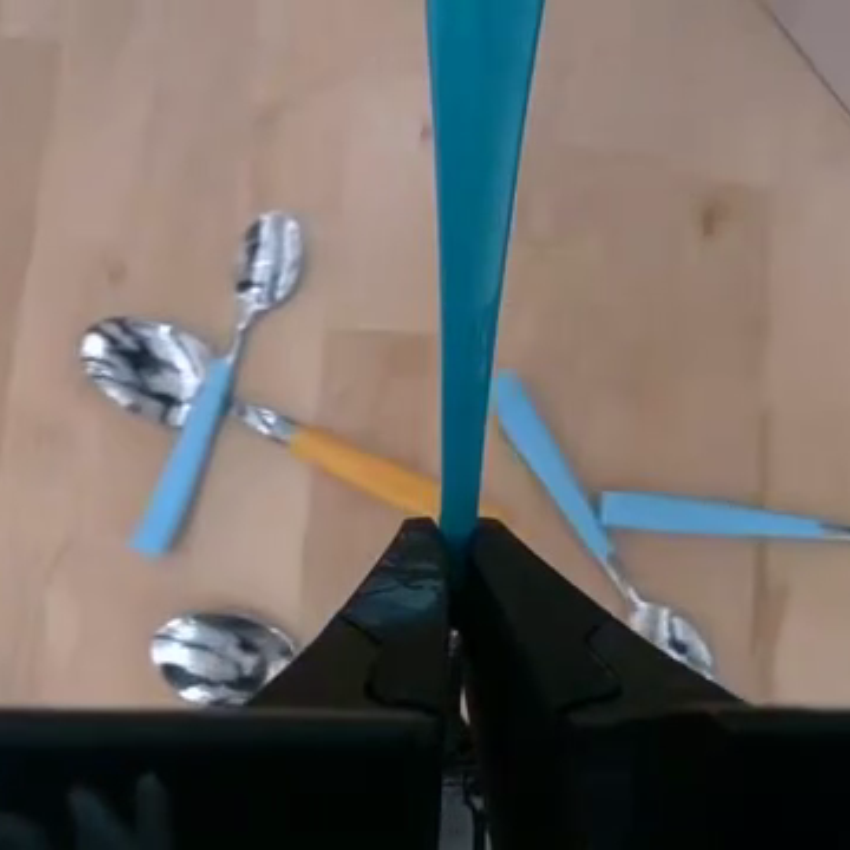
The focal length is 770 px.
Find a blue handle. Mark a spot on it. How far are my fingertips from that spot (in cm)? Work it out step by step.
Where the fingertips would meet: at (443, 565), depth ≈ 11.0 cm
Blue handle: at (180, 480), depth ≈ 32.2 cm
Ahead = object depth − fingertip depth = 32.2 − 11.0 = 21.2 cm
Right of the fingertips ≈ -9.1 cm
Down from the fingertips ≈ 0.1 cm
Total distance = √(ahead² + right² + down²) = √(21.2² + (-9.1)² + 0.1²) = 23.1 cm
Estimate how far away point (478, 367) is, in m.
0.096
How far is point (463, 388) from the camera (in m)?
0.096
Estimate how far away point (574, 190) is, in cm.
33.4
